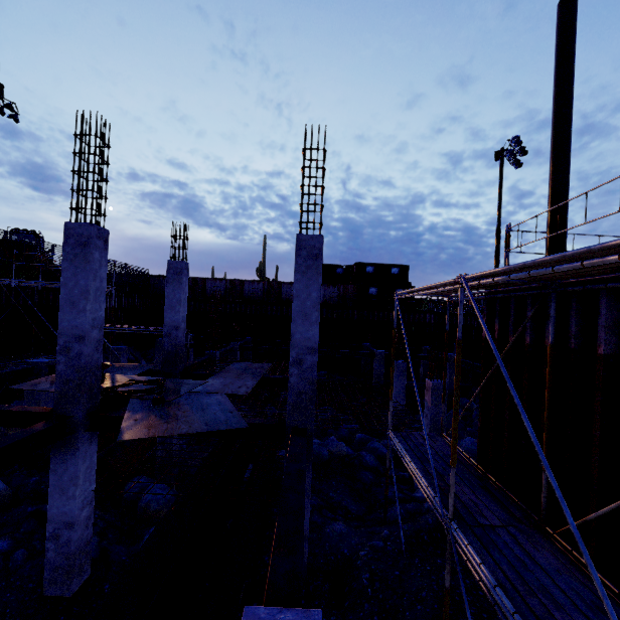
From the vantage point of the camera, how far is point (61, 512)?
688cm

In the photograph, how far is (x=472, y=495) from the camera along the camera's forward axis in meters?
5.97

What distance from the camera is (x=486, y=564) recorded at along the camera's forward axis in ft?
14.2

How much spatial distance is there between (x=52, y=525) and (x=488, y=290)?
10728 millimetres

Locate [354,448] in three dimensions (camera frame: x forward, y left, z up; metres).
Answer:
(15.60, -2.17, -6.73)

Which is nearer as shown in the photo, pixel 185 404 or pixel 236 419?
pixel 236 419

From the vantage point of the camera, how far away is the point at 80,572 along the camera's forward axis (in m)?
7.11

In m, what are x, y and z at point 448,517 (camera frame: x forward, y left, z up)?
(5.18, -2.23, -3.36)

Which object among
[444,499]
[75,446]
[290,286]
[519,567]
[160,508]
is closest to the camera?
[519,567]

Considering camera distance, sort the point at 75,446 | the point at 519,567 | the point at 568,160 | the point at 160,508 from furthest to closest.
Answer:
the point at 160,508 → the point at 75,446 → the point at 568,160 → the point at 519,567

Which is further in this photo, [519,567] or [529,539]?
[529,539]

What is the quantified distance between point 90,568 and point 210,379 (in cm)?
527

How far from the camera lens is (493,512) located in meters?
5.49

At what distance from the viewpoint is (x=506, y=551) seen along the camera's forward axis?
460 centimetres

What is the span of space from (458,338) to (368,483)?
9.04 meters

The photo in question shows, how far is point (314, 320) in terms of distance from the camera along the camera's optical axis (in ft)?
22.7

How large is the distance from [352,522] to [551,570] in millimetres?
6181

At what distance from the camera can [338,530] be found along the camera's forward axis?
8.59 meters

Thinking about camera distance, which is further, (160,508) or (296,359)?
(160,508)

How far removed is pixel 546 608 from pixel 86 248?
9.49 metres

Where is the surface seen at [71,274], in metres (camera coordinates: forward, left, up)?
(6.94, 5.13, 0.76)

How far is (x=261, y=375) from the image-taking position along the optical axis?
11928 millimetres

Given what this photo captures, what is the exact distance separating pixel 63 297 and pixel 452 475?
8.32m
